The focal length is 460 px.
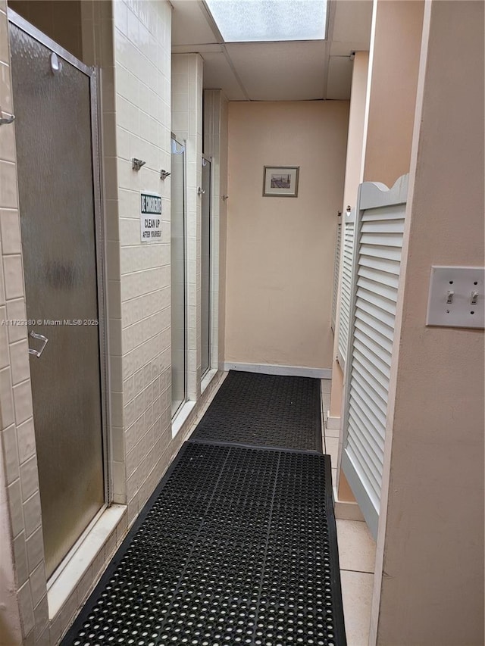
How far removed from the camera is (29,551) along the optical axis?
1.27 metres

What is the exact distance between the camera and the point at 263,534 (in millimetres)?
1985

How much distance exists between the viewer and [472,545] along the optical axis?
1051 mm

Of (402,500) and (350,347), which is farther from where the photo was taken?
(350,347)

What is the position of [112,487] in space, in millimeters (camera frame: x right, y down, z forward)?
(-564, 713, 1975)

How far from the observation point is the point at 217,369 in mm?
4062

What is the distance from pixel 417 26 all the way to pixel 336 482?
203 cm

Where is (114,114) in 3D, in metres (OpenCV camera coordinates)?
(-0.49, -0.79, 1.73)

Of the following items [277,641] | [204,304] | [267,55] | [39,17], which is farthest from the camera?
[204,304]

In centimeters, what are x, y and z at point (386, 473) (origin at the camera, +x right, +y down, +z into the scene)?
(35, 37, 111)

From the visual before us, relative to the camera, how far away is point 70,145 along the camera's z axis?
158 cm

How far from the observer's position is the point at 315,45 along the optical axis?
2660 mm

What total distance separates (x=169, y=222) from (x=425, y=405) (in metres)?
1.77

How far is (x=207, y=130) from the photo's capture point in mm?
3605

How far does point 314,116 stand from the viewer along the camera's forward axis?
12.4 ft

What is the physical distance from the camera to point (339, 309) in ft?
9.86

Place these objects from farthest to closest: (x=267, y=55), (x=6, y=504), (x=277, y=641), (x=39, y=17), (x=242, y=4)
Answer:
(x=267, y=55) > (x=242, y=4) > (x=39, y=17) > (x=277, y=641) > (x=6, y=504)

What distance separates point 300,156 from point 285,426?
2.27 metres

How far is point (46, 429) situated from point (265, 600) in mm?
978

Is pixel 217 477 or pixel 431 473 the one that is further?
pixel 217 477

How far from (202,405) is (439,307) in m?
2.59

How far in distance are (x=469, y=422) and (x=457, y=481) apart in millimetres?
143
